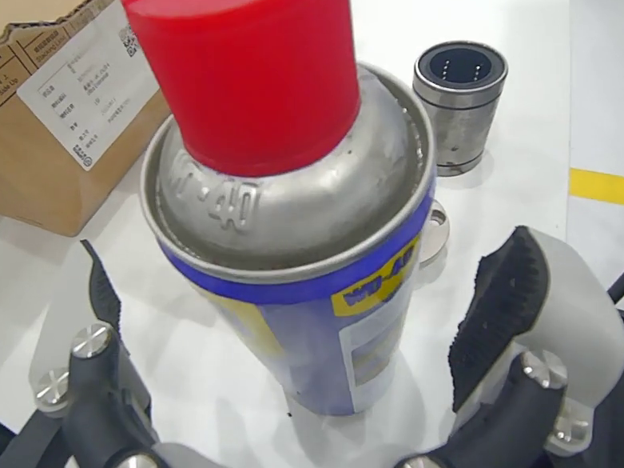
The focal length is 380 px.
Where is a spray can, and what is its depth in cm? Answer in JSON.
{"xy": [287, 180], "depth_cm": 6.8}
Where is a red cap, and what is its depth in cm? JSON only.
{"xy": [236, 10], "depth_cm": 4.7}
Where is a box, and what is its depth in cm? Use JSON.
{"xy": [6, 89], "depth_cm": 21.3}
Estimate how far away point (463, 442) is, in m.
0.065
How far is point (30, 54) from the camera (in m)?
0.220
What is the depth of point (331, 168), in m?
0.068
